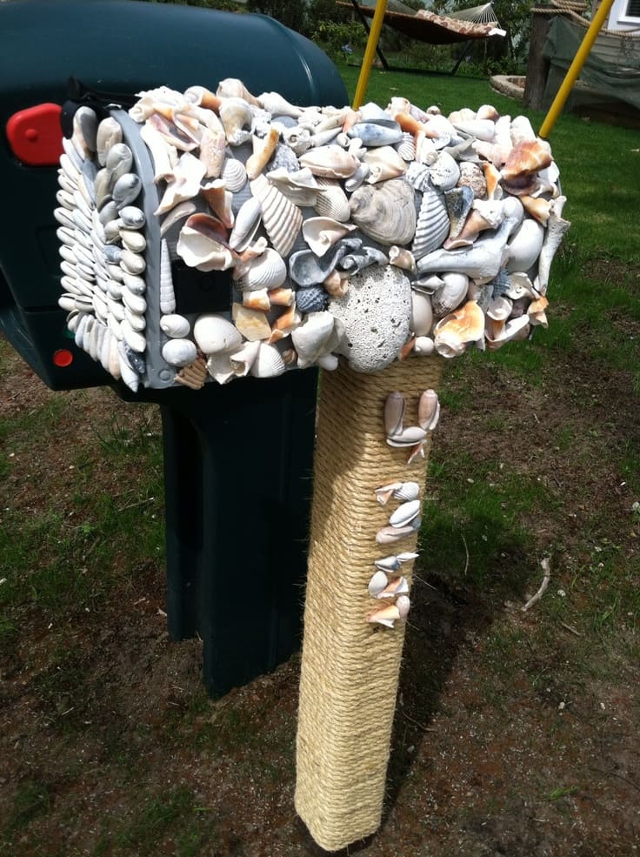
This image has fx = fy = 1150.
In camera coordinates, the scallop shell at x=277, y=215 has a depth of 103 centimetres.
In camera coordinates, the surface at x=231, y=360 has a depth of 108 centimetres.
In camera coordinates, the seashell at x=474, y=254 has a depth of 112 centimetres.
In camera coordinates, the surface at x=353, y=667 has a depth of 138 centimetres.
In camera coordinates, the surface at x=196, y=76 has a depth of 134 centimetres.
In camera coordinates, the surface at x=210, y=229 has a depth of 101 centimetres.
